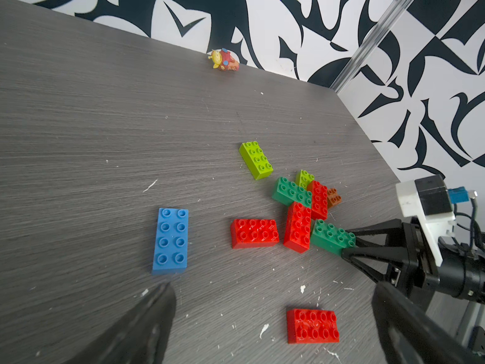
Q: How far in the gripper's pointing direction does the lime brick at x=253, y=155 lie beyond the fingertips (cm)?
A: The along-axis distance from the fingertips to the lime brick at x=253, y=155 works out to 27.5 centimetres.
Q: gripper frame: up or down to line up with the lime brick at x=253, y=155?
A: In the gripper's own frame, pointing straight at the lime brick at x=253, y=155 requires the gripper to move down.
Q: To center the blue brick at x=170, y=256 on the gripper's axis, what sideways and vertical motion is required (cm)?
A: To center the blue brick at x=170, y=256 on the tool axis, the gripper moves 10.3 centimetres left and 7.6 centimetres down.
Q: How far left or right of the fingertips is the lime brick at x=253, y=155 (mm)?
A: Measured sideways from the fingers, the position of the lime brick at x=253, y=155 is 28 millimetres left.
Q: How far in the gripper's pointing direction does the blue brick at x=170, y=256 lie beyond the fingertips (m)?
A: Ignoring sideways offset, the blue brick at x=170, y=256 is ahead of the fingertips along the tool axis by 0.096 metres.
